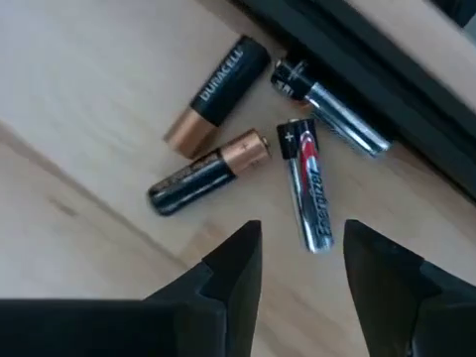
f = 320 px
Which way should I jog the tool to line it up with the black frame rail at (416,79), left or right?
Right
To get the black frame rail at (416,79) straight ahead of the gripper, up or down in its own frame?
Up
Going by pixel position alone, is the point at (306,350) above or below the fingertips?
Below
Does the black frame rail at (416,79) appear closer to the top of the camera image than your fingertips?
Yes
